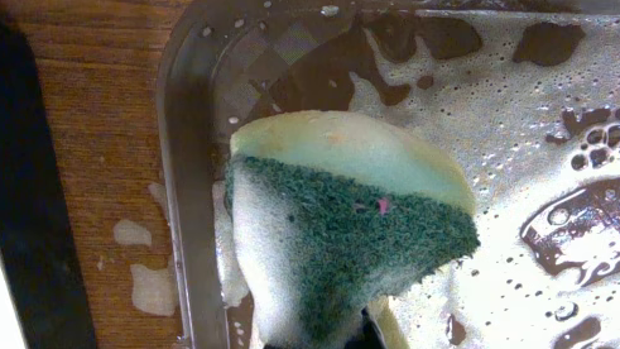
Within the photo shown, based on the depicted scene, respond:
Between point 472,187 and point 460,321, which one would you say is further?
point 460,321

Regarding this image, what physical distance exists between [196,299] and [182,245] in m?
0.026

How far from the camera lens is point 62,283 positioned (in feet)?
0.543

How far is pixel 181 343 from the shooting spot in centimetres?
19.6

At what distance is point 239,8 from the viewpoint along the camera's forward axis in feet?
0.424

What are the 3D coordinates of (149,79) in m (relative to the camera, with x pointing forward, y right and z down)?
(0.149, -0.058, -0.034)

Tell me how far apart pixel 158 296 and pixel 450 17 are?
16.4 centimetres

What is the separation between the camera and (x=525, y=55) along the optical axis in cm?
13.4

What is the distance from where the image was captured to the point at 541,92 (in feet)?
0.453

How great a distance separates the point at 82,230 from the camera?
0.175 meters

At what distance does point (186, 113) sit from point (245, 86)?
0.074 feet

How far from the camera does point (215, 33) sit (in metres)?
0.133

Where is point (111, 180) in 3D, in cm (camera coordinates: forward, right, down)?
(16.5, -7.8, 0.2)

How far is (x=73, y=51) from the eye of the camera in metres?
0.147

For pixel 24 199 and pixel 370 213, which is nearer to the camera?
pixel 370 213

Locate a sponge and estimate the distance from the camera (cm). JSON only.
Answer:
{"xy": [347, 234], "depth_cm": 7.7}

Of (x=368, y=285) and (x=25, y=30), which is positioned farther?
(x=25, y=30)

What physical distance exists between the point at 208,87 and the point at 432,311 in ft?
0.427
